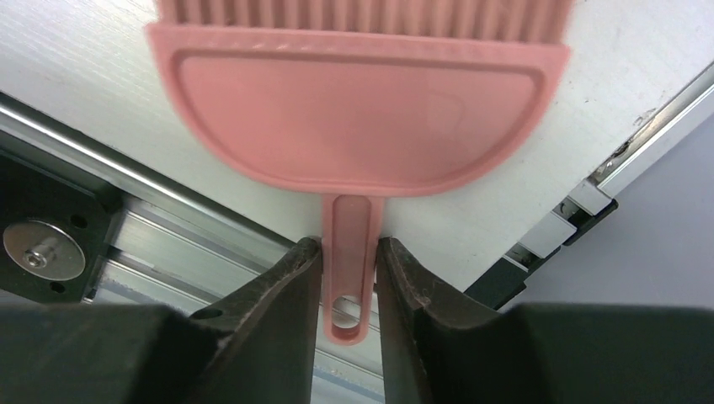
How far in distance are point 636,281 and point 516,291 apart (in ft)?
0.173

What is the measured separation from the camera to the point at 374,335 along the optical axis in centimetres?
17.9

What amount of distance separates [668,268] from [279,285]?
0.172 m

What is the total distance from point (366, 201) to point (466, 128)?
0.043 meters

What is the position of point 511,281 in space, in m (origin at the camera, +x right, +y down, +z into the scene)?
(0.074, 0.038, 0.171)

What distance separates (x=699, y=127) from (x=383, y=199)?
4.74 inches

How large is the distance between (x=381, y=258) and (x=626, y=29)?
9.9cm

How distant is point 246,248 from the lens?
0.497 ft

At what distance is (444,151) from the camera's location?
11.5 centimetres

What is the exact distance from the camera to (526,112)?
108 millimetres

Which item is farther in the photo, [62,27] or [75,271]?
[75,271]

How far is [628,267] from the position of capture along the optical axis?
16.4 centimetres

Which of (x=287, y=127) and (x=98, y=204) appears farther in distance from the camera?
(x=98, y=204)

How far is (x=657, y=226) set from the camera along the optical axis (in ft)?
0.508

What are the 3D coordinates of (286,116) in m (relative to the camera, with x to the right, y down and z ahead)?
(-0.020, -0.026, 0.110)

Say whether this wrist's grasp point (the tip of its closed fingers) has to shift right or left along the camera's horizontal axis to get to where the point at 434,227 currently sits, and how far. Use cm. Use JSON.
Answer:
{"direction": "right", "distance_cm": 3.4}

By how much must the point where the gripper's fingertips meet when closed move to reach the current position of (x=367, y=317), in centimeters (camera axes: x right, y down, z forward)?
(0.9, 3.3, 1.1)

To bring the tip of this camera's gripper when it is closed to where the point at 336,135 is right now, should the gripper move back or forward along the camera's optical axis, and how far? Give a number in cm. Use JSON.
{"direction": "back", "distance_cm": 3.6}

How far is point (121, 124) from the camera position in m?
0.123

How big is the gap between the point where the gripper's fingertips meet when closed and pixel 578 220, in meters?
0.099

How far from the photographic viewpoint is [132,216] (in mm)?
144

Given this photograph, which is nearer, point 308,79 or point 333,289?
point 308,79

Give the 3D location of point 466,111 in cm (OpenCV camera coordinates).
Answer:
(3.3, -2.7, 10.8)

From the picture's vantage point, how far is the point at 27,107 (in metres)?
0.123

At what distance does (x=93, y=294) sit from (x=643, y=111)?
22.4 cm
